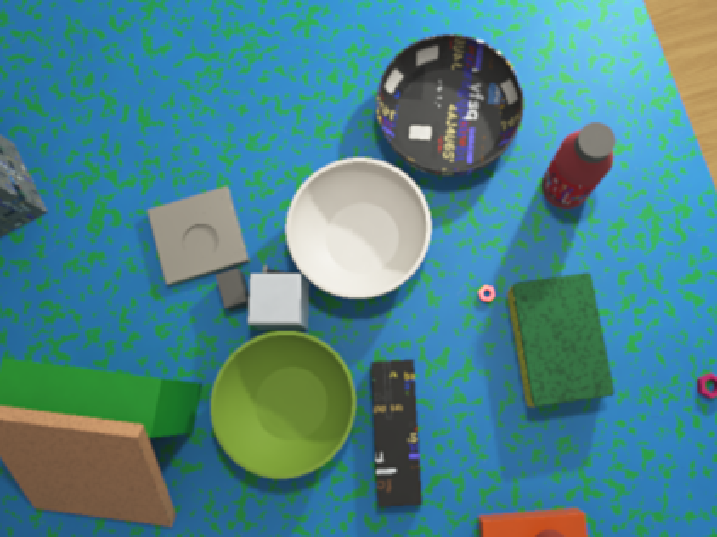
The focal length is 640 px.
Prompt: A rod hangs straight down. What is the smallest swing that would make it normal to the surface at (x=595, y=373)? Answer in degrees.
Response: ~0 degrees

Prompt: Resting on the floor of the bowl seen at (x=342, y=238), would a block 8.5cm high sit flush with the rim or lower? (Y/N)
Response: N

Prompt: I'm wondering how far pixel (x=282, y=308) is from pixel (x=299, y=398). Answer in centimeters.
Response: ~8.7cm

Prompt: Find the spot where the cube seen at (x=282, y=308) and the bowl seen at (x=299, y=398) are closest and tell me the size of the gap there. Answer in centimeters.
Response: ~0.6cm

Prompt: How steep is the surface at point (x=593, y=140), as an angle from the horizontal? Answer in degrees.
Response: ~0 degrees

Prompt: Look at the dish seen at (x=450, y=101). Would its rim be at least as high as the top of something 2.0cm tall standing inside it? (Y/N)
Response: Y

